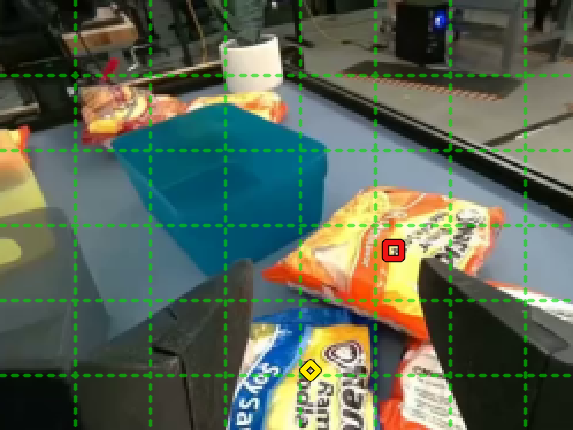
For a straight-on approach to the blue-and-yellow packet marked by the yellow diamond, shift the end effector 9 mm left and 91 mm down.
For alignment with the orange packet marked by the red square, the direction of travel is right.
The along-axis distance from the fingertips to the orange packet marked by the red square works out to 122 mm.
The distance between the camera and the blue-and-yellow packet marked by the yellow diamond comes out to 199 mm.
